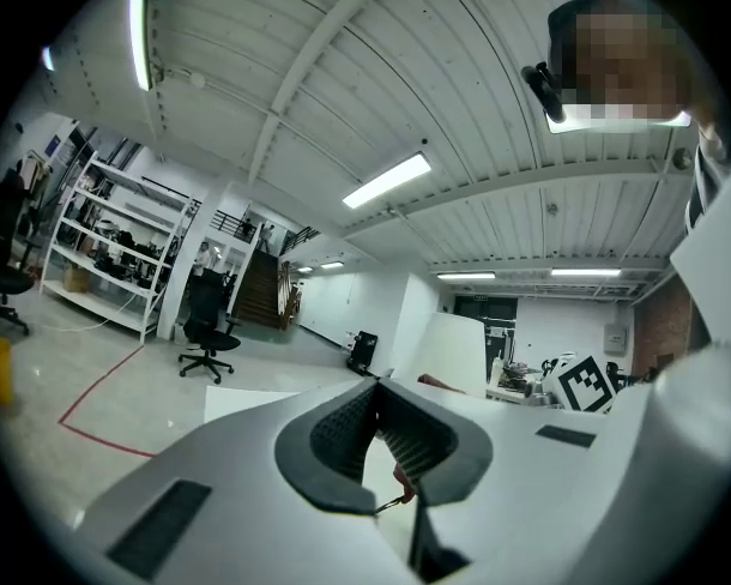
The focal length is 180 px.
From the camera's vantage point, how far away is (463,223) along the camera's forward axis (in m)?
2.44

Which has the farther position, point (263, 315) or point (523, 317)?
point (263, 315)

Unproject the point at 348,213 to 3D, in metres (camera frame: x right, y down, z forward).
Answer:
(-0.323, -1.425, 3.110)

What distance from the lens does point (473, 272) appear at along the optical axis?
2994 millimetres

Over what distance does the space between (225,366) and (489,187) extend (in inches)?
142.91

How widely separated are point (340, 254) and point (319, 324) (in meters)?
2.21

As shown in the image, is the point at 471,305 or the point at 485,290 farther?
the point at 471,305

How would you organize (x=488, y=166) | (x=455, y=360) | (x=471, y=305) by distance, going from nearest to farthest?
(x=455, y=360) → (x=488, y=166) → (x=471, y=305)

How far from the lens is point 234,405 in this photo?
0.37 metres

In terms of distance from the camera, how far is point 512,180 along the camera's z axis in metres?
1.34

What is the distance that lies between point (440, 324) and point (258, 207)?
280.13 inches

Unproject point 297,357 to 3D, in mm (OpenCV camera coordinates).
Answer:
(-1295, 1244, 3235)

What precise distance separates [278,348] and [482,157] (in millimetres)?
3995

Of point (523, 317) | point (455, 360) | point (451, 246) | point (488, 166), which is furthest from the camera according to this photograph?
point (523, 317)

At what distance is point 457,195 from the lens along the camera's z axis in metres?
1.82

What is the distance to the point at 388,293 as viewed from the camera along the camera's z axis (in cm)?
388.6

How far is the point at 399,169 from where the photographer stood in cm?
144.5

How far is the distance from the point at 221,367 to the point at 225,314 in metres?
2.57

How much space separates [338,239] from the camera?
3.65 m

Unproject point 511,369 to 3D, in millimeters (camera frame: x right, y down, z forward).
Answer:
(1392, 754, 1360)

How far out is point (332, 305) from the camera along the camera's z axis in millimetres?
5210

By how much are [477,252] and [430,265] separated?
47.49 inches

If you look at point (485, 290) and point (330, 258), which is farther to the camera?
point (330, 258)
